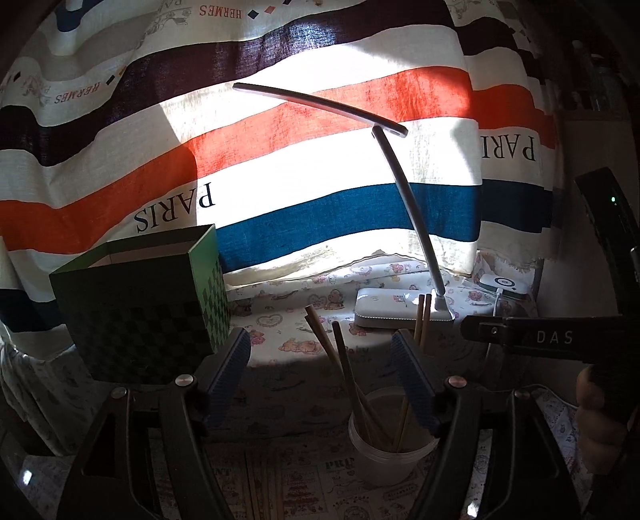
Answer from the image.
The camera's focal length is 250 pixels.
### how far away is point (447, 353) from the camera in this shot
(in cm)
30.3 centimeters

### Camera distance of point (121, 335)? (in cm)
16.6 centimeters

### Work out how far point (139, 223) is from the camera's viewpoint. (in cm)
27.2 centimeters

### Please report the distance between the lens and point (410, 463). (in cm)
17.1 centimeters

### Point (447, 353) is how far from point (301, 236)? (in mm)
267 millimeters

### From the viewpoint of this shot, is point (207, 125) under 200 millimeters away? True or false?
false

